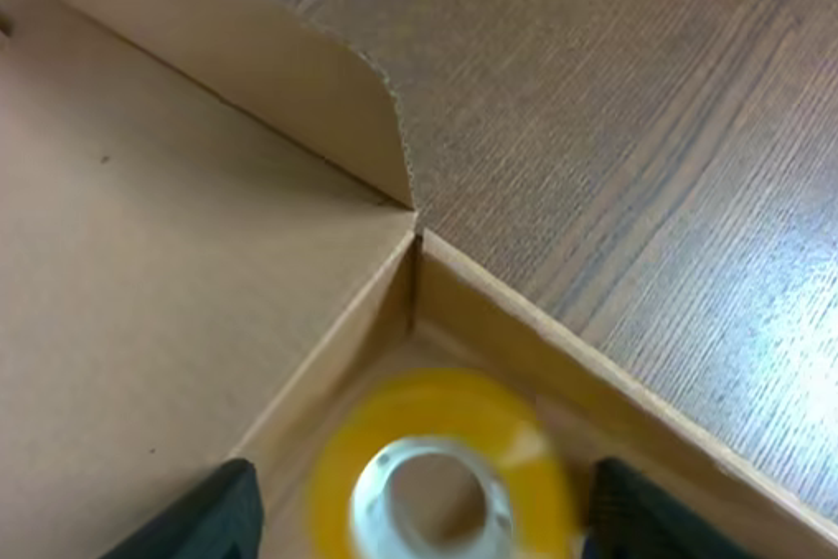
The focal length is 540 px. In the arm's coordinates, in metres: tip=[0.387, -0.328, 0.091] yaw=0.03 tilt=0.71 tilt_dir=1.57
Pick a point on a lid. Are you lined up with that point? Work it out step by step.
Lid: at (145, 251)
Where the gripper would land if it went straight down: (422, 460)
Offset right in the picture ≈ -0.059 m
Offset up in the picture ≈ 0.046 m
Picture right, in the arm's axes = (cos(yaw), sin(yaw)) = (cos(0.03), sin(0.03)) = (1.000, 0.030)
Picture up, in the arm's axes = (-sin(yaw), cos(yaw)) = (-0.030, 1.000)
Move = offset right × picture right + offset up × picture up = -0.059 × (1.000, 0.030) + 0.046 × (-0.030, 1.000) = (-0.060, 0.044) m
Goal = tip + move = (0.387, -0.328) + (-0.060, 0.044) = (0.327, -0.284) m
Length of the move = √((-0.060)² + 0.044²) = 0.074 m
Lined up (within 0.02 m)? 0.074 ≥ 0.02, so no
